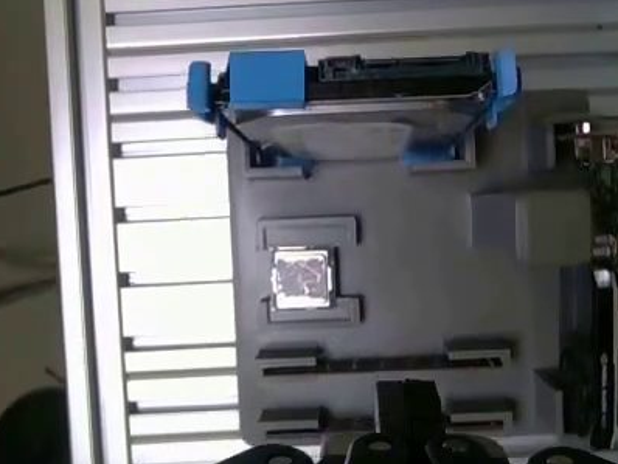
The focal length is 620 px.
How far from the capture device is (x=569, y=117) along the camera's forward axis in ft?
1.03

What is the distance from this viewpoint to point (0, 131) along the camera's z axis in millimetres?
1219

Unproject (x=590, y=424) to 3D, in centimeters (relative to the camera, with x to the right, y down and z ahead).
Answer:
(14.1, 9.6, 29.8)

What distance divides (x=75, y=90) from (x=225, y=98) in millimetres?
203

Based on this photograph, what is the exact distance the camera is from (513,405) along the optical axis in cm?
36.1

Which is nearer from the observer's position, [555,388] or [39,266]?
[555,388]

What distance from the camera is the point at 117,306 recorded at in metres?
0.38

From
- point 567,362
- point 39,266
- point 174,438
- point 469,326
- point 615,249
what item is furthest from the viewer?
point 39,266

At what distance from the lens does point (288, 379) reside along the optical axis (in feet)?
1.19

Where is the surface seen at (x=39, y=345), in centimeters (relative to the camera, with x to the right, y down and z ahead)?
(-52.8, 22.2, 124.8)

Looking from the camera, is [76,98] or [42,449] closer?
[76,98]

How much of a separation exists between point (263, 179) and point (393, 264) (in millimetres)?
92

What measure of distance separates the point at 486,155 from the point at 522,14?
9.0cm

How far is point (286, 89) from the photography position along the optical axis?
0.696 feet

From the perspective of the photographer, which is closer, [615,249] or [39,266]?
[615,249]

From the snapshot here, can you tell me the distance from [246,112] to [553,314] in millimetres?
235

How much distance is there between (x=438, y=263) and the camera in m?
0.36

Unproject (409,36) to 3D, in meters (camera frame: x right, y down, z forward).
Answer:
(0.061, -0.118, 0.364)

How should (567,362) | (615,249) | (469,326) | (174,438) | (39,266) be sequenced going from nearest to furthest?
(615,249), (567,362), (469,326), (174,438), (39,266)

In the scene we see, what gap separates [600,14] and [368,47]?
0.466ft

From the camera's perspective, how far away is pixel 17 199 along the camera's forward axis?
1227 millimetres

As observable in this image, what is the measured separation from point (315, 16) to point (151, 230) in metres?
0.16

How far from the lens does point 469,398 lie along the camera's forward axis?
0.36 metres
